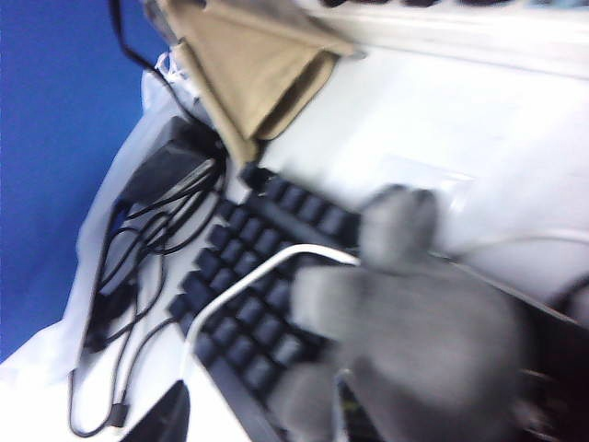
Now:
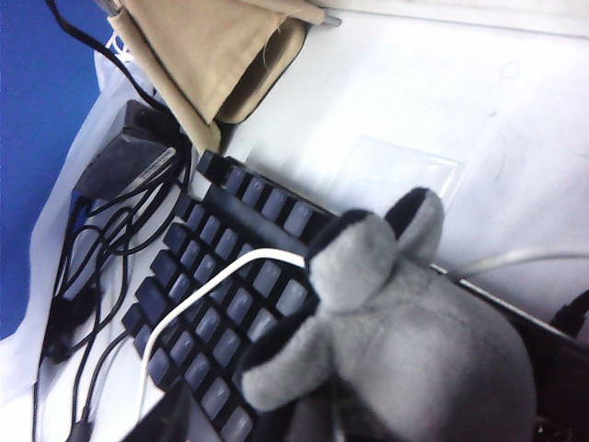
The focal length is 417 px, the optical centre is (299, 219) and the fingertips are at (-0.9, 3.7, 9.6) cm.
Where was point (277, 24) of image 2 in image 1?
[311, 55]
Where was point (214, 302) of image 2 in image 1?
[255, 291]
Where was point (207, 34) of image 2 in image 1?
[252, 62]
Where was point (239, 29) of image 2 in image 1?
[279, 58]
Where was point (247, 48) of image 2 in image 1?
[284, 75]
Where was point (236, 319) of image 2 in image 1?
[274, 305]
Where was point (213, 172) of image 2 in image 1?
[252, 180]
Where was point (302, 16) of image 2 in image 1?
[333, 49]
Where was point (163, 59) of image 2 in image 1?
[212, 83]
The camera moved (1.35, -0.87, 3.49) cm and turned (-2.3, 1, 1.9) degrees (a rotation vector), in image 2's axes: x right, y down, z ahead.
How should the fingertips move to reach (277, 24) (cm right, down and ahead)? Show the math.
In image 1: (311, 55)
Lens distortion: small
With the camera's turn undone = (311, 55) rotated by (2.3, -1, -1.9) degrees = (298, 35)
Shift in x = 298 - 277 = 21 px
Pixels from centre = 298 - 299 = -1 px
Depth = (focal length * move right - pixels from centre * move ahead) / shift = (417 * 1.35 - (-1) * 3.49) / 21 = (562.95 - (-3.49)) / 21 = 566.44 / 21 = 27.0 cm
Right of the camera = (x - centre x) * depth / focal length = (277 - 299) * 27.0 / 417 = -1.4 cm
Down from the camera = (y - centre y) * depth / focal length = (24 - 219) * 27.0 / 417 = -12.6 cm
Offset = (right, down, depth) - fingertips = (-1.4, -12.6, 27.0) - (-0.9, 3.7, 9.6) = (-0.5, -16.3, 17.4) cm
Is that point where the fingertips would close? no
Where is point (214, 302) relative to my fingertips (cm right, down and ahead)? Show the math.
In image 1: (255, 291)
Lens distortion: small
With the camera's turn undone = (255, 291) rotated by (2.3, -1, -1.9) degrees = (250, 276)
Shift in x = 250 - 214 = 36 px
Pixels from centre = 250 - 299 = -49 px
Depth = (focal length * move right - pixels from centre * move ahead) / shift = (417 * 1.35 - (-49) * 3.49) / 36 = (562.95 - (-171.01)) / 36 = 733.96 / 36 = 20.4 cm
Right of the camera = (x - centre x) * depth / focal length = (214 - 299) * 20.4 / 417 = -4.2 cm
Down from the camera = (y - centre y) * depth / focal length = (302 - 219) * 20.4 / 417 = 4.1 cm
Offset = (right, down, depth) - fingertips = (-4.2, 4.1, 20.4) - (-0.9, 3.7, 9.6) = (-3.3, 0.4, 10.8) cm
Is that point where the fingertips would close? no
